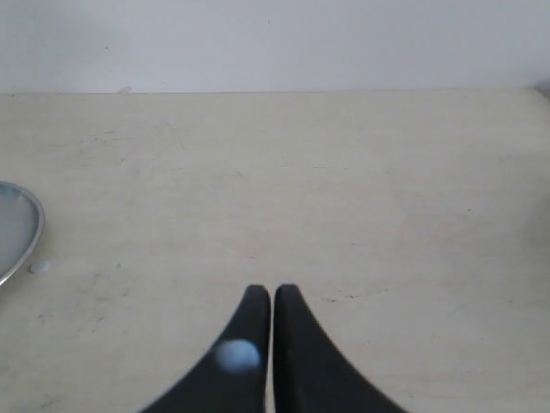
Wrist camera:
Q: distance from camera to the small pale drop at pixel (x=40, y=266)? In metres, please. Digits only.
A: 0.383
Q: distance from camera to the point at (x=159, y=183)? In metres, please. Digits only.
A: 0.479
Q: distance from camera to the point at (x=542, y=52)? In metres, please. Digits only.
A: 0.631
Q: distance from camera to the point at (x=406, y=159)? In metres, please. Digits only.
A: 0.513
